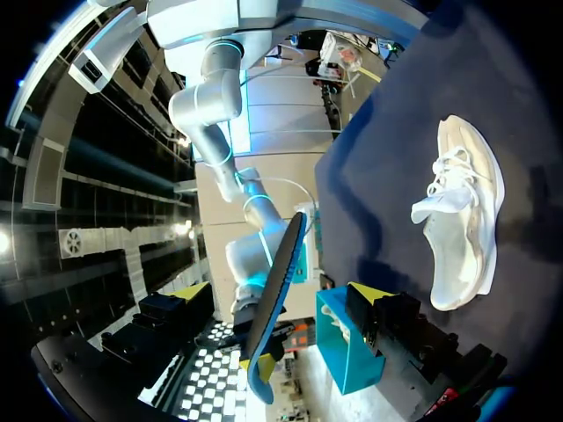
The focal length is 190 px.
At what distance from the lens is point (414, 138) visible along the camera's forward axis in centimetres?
30.0

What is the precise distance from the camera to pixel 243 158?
217.7 cm

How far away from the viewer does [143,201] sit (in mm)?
4192

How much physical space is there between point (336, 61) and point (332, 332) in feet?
8.34

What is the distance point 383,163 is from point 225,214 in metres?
2.07

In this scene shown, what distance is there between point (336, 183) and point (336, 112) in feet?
6.50

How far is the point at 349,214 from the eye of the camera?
27.14 inches

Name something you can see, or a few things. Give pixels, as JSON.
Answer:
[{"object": "insole", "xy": [274, 302]}]

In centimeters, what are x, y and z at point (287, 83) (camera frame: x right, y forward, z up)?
(10.6, 219.2, 188.9)

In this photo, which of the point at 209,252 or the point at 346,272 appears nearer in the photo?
the point at 346,272

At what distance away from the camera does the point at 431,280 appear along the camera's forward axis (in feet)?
0.91

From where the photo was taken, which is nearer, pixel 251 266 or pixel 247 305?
pixel 247 305

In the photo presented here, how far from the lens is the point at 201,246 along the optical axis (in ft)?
21.79

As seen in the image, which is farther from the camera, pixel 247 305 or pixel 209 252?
pixel 209 252

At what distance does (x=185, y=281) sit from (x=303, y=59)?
7.21m

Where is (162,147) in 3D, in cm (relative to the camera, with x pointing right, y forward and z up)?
(-375.5, 480.1, 217.7)

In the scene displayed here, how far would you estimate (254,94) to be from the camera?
215.5 centimetres

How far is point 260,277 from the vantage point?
1.381 feet
